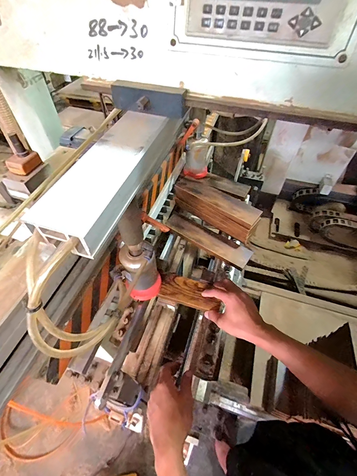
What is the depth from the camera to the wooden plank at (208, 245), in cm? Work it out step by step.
Edges: (167, 219), (248, 261)
Actual span across the line of sight ≈ 24.9 cm
Apparent span = √((248 - 167)² + (261 - 219)²) = 91 px
Focal length ≈ 240 px
Depth = focal length · actual span / apparent span = 240 · 24.9 / 91 = 65.7 cm
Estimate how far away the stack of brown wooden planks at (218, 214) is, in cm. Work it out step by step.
Edges: (174, 185), (254, 228)
Actual span across the line of sight ≈ 26.0 cm
Apparent span = √((254 - 174)² + (228 - 185)²) = 91 px
Depth = focal length · actual span / apparent span = 240 · 26.0 / 91 = 68.6 cm
